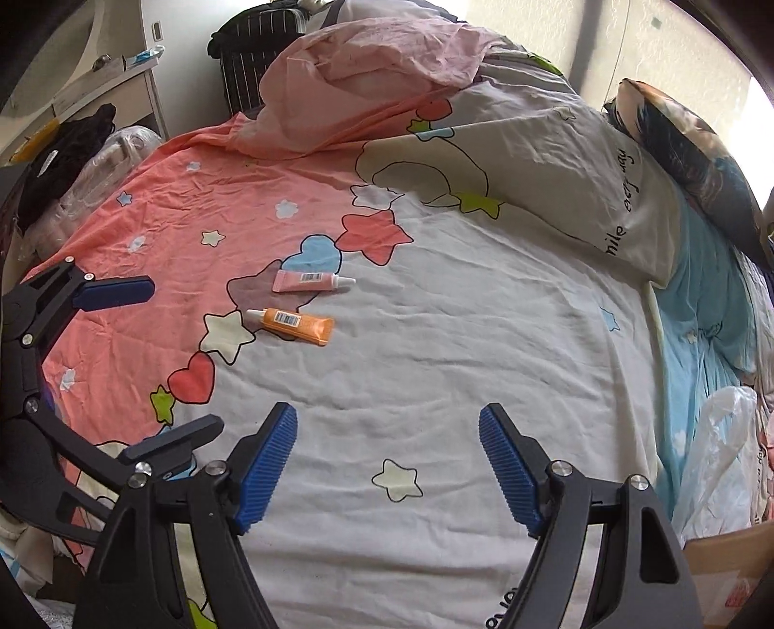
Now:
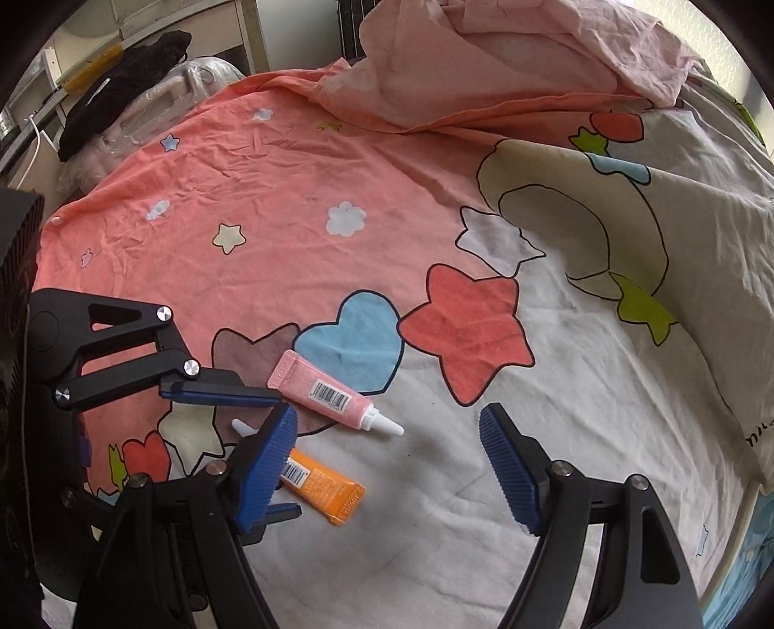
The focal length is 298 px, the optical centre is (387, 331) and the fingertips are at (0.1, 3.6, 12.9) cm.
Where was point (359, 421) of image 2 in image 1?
[331, 281]
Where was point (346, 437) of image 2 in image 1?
[326, 297]
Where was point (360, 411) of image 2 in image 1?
[330, 277]
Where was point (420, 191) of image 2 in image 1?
[324, 186]
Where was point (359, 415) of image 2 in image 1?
[330, 278]
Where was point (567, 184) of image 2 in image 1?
[410, 156]
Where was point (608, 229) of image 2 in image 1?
[443, 171]
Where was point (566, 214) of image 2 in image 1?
[414, 172]
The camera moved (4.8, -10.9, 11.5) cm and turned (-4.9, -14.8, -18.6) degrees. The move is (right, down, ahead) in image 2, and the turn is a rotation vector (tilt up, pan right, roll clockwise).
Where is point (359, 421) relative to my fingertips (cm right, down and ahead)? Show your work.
In image 1: (331, 281)
Lens distortion: small
Without the rotation = (331, 281) rotated by (4.9, 14.8, 18.6) degrees = (430, 252)
Parallax in y = 252 − 421 = -169 px
Pixels from centre = 252 − 331 = -79 px
Depth = (focal length × move down − pixels from centre × move ahead) ÷ parallax = (298 × (-10.9) − (-79) × 11.5) ÷ (-169) = (-3248.2 − (-908.5)) ÷ (-169) = -2339.7 ÷ (-169) = 13.8 cm
Right of the camera = (x − centre x) × depth ÷ focal length = (359 − 387) × 13.8 ÷ 298 = -1.3 cm
Down from the camera = (y − centre y) × depth ÷ focal length = (421 − 331) × 13.8 ÷ 298 = 4.2 cm
From the fingertips = (right, down, depth) − fingertips = (-1.3, 4.2, 13.8) − (0.1, 3.6, 12.9) = (-1.4, 0.6, 0.9) cm
Between the fingers? maybe
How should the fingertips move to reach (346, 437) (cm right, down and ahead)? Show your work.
In image 1: (326, 297)
Lens distortion: small
Without the rotation = (326, 297) rotated by (4.9, 14.8, 18.6) degrees = (420, 266)
Parallax in y = 266 − 437 = -171 px
Pixels from centre = 266 − 331 = -65 px
Depth = (focal length × move down − pixels from centre × move ahead) ÷ parallax = (298 × (-10.9) − (-65) × 11.5) ÷ (-171) = (-3248.2 − (-747.5)) ÷ (-171) = -2500.7 ÷ (-171) = 14.6 cm
Right of the camera ≈ -2.1 cm
Down from the camera ≈ 5.5 cm
From the fingertips = (right, down, depth) − fingertips = (-2.1, 5.5, 14.6) − (0.1, 3.6, 12.9) = (-2.2, 1.9, 1.7) cm
Between the fingers? no
